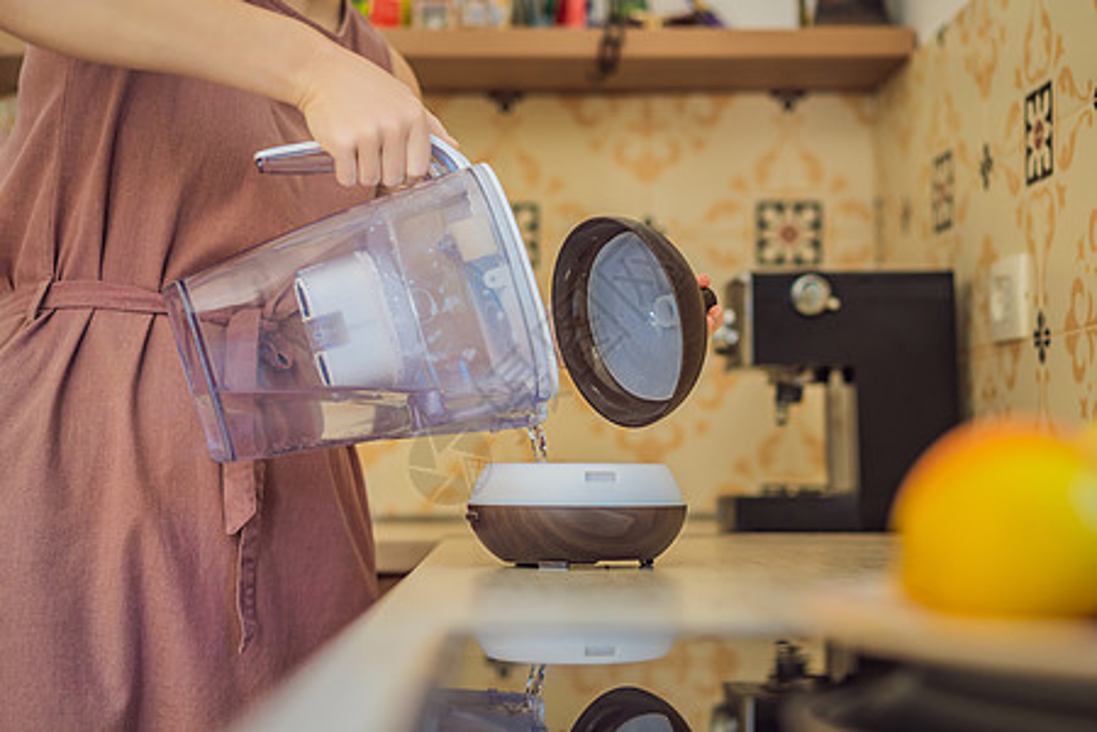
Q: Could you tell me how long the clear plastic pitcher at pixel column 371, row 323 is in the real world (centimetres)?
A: 25.8 centimetres
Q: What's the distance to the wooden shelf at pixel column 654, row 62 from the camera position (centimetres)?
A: 247.2 centimetres
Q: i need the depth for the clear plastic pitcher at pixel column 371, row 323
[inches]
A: 51.7 inches
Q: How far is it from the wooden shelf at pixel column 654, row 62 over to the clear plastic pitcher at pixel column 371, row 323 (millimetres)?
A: 1249 millimetres
